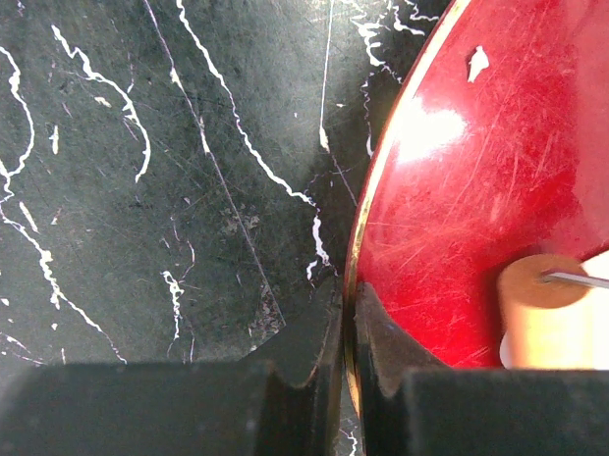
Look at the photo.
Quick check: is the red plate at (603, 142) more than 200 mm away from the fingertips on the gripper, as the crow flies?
Nope.
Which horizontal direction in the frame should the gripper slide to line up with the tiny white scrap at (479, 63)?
right
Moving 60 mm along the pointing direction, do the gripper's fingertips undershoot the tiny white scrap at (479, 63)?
Nope.
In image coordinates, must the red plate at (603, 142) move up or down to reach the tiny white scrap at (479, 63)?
up
